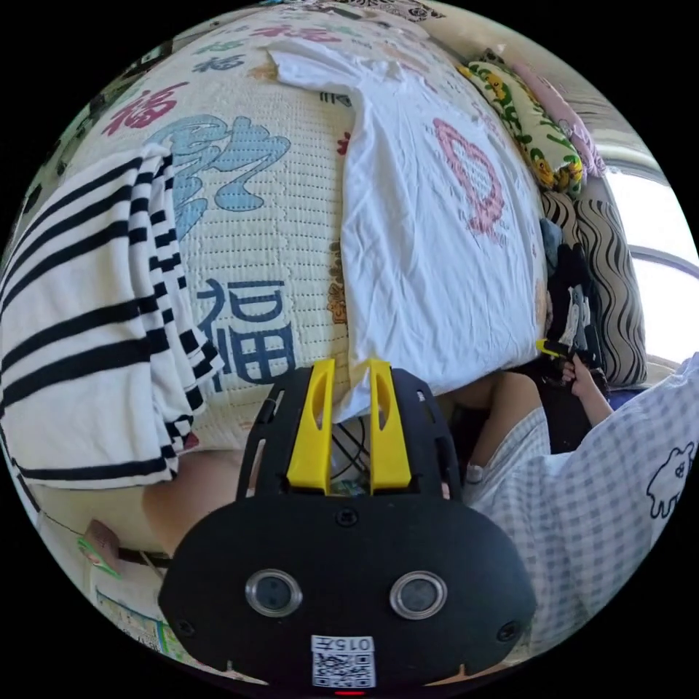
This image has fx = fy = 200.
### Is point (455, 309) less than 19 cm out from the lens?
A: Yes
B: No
B

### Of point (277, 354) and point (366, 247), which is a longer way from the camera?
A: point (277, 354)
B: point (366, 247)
B

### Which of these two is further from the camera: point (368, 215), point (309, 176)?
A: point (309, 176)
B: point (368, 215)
B

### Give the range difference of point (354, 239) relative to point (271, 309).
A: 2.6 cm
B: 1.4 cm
A

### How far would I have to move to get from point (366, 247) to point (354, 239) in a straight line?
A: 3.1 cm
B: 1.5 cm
B

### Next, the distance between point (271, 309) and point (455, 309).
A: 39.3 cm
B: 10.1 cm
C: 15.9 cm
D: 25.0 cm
D

